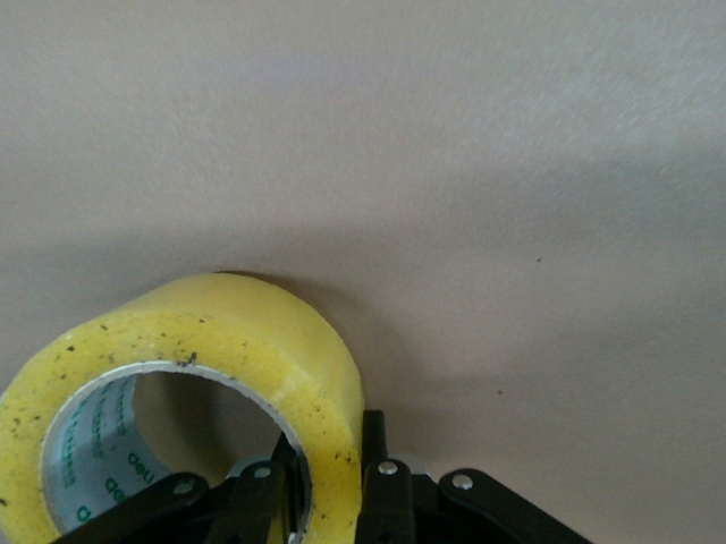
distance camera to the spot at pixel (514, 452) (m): 0.17
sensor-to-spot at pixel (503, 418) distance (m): 0.17
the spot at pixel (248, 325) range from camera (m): 0.12
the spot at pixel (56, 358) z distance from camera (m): 0.11
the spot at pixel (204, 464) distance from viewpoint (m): 0.18
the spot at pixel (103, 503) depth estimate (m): 0.14
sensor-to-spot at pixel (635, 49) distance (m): 0.14
